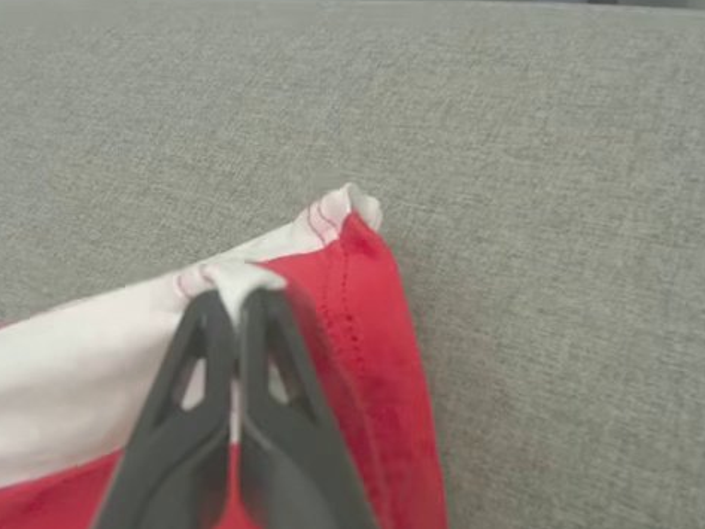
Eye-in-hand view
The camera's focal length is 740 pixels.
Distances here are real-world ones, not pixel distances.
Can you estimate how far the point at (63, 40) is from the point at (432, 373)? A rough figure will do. 24 cm
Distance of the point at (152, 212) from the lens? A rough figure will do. 24 cm
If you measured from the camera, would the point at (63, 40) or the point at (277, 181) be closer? the point at (277, 181)
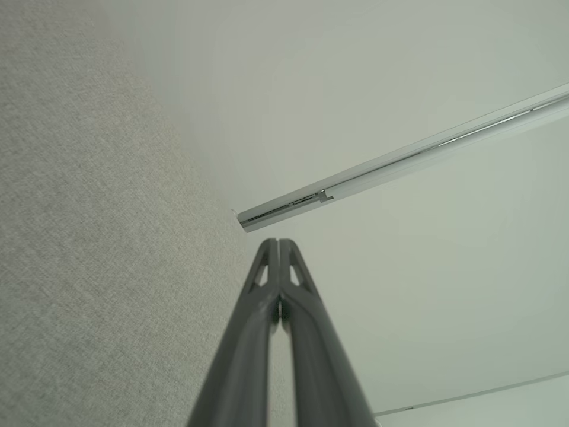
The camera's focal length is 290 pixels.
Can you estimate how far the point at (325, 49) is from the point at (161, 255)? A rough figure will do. 57 cm
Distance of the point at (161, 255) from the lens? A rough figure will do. 24 cm
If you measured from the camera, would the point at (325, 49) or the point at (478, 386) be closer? the point at (325, 49)
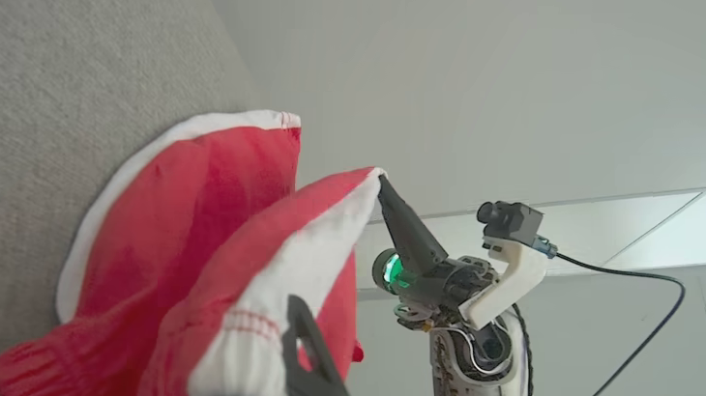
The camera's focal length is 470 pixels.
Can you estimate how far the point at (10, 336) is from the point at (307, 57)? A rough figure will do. 74 cm
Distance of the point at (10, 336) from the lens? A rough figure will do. 12 cm
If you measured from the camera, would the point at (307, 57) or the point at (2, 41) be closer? the point at (2, 41)
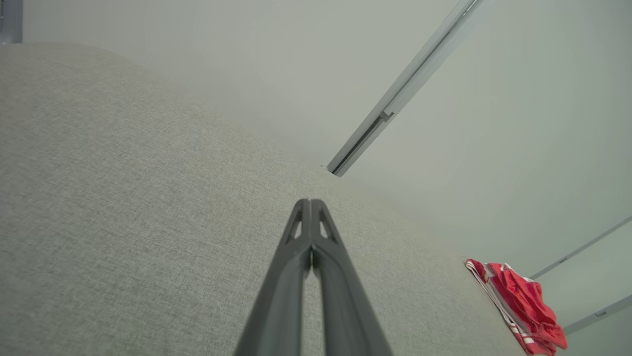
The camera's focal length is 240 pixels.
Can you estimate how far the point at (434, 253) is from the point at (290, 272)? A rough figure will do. 49 cm
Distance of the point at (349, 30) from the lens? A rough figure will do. 61 cm
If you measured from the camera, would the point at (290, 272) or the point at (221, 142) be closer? the point at (290, 272)
